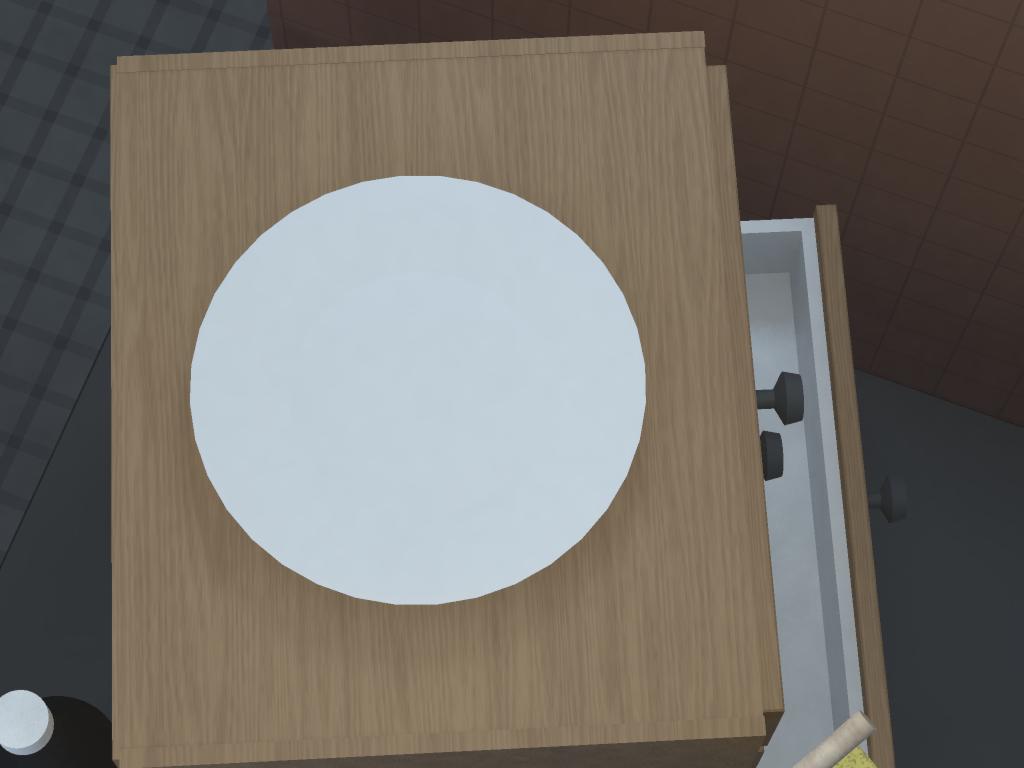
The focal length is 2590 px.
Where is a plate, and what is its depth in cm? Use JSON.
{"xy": [417, 390], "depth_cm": 127.5}
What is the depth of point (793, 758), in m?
1.51
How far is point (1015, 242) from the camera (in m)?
1.76
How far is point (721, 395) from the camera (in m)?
1.28
